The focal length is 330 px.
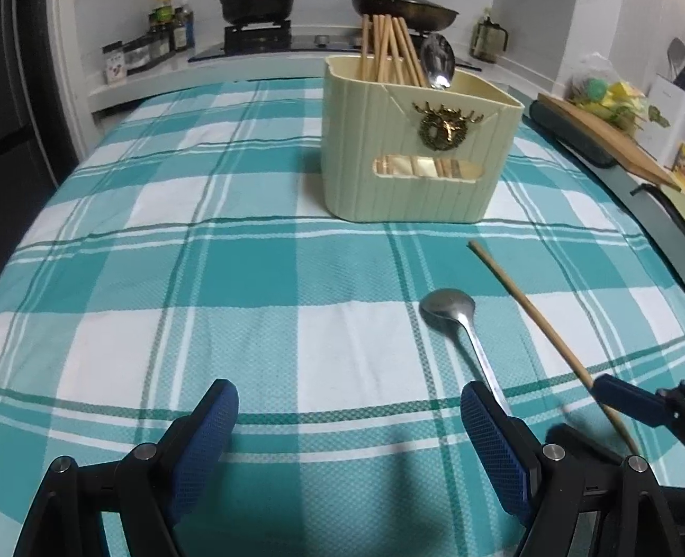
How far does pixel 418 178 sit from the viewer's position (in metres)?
0.251

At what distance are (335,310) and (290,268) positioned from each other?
0.166ft

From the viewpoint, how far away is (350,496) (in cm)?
13.6

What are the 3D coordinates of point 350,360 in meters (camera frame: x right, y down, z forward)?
(0.005, 0.049, 0.191)

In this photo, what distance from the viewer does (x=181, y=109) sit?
49.0cm

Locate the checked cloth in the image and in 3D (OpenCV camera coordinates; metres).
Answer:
(222, 286), at (-0.086, 0.005, 0.223)

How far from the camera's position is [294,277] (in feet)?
0.765

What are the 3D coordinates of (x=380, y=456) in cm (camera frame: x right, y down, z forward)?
(2.0, 9.2, 15.2)

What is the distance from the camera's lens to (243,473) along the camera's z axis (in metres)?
0.141

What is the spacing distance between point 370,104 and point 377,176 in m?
0.061

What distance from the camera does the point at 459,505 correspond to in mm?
132

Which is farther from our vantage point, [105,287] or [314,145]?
[314,145]

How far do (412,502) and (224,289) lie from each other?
18.1 centimetres

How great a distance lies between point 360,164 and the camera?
23.9 centimetres

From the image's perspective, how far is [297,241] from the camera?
25.9 centimetres

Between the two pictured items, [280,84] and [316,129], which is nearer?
[316,129]

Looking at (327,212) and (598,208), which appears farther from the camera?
(598,208)

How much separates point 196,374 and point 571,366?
259 mm
